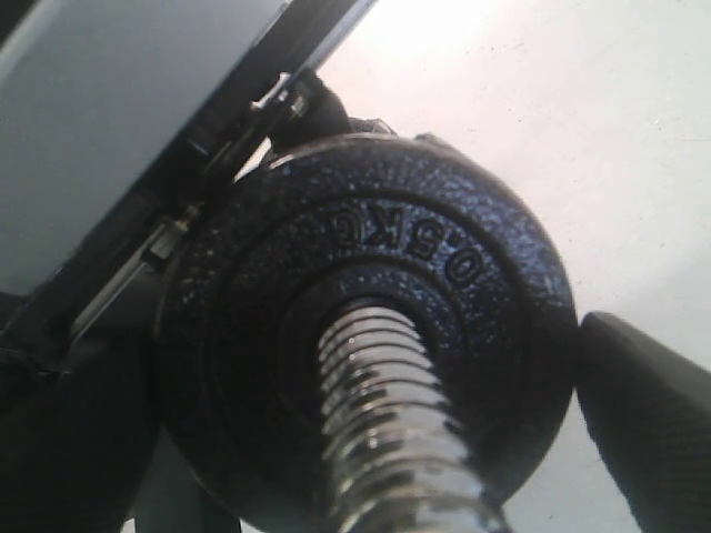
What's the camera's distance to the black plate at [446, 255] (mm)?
99mm, roughly.
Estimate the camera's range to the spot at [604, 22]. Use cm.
31.9cm from the camera.
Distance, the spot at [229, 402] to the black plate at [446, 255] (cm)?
4.8cm
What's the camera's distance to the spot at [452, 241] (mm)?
That's 98mm.
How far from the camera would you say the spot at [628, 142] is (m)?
0.288m from the camera.
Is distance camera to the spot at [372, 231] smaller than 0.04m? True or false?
False
